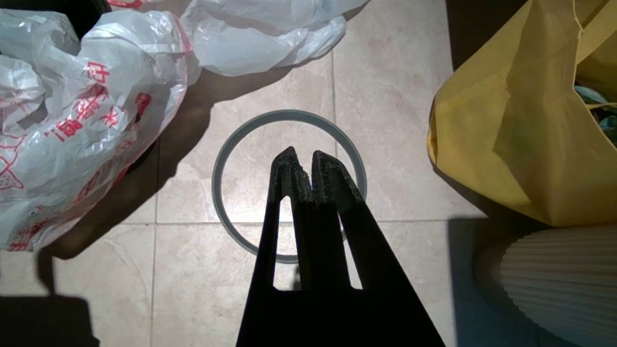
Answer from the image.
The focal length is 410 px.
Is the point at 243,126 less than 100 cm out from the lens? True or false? true
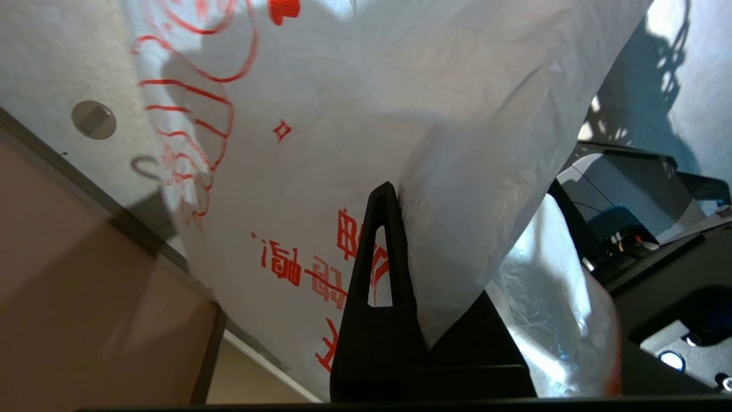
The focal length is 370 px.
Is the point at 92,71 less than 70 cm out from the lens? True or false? true
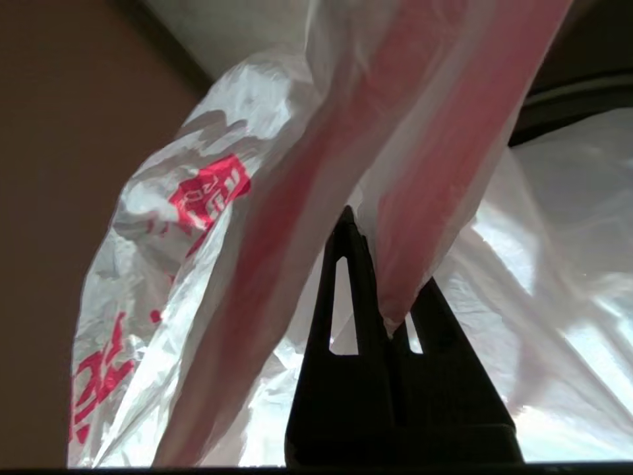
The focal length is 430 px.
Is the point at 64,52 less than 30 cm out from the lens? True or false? false
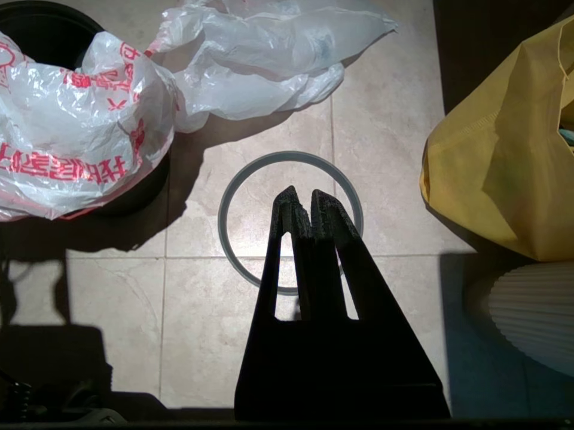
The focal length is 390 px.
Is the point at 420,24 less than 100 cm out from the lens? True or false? true
